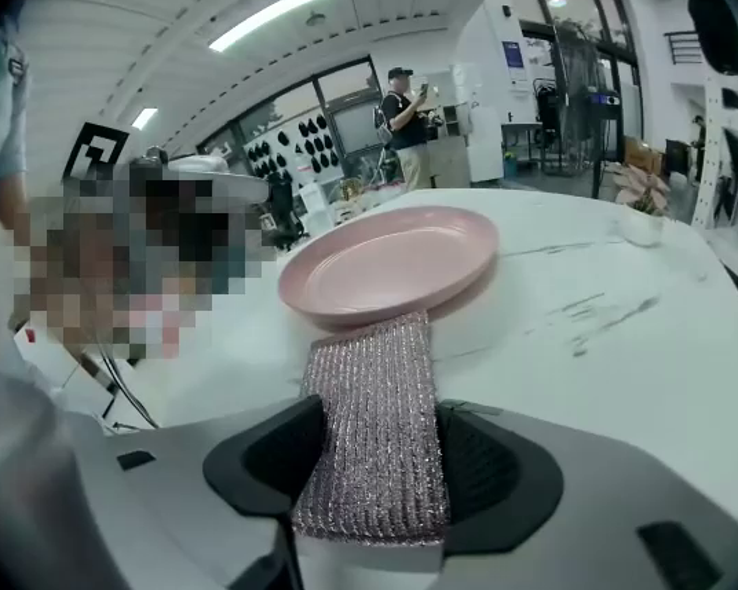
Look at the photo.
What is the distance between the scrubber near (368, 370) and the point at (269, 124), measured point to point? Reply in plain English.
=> Roughly 174.5 inches in a straight line.
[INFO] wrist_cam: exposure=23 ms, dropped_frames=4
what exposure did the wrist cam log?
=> 23 ms
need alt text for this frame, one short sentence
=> A gripper works over a white marbled table in a bright workshop, with a person standing in the background.
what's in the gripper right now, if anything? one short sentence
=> It's holding a sparkly pinkish ribbed scrubbing pad.
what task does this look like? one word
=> Cleaning
